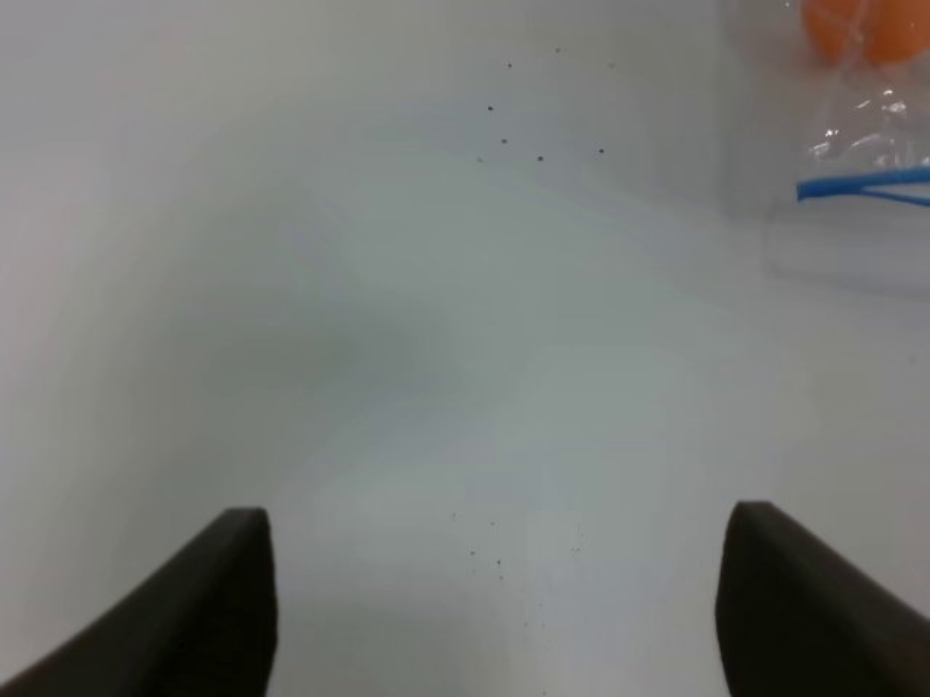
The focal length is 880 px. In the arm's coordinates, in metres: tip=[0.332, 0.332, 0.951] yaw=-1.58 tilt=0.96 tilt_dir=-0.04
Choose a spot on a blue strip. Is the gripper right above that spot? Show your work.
Blue strip: pixel (853, 185)
Going straight down, the gripper lands: below the image
Error right in the image: about 0.202 m
Error up in the image: about 0.268 m
Image right, in the arm's axes = (cos(yaw), sin(yaw)) = (cos(-1.58), sin(-1.58)) = (-0.009, -1.000)
Image up, in the arm's axes = (-sin(yaw), cos(yaw)) = (1.000, -0.009)
Move = error right * image right + error up * image up = 0.202 * (-0.009, -1.000) + 0.268 * (1.000, -0.009) = (0.266, -0.204) m
New position = tip + move = (0.332, 0.332) + (0.266, -0.204) = (0.598, 0.128) m
Distance to move = sqrt(0.266^2 + (-0.204)^2) = 0.335 m
Lined up (within 0.02 m)? 0.335 >= 0.02, so no
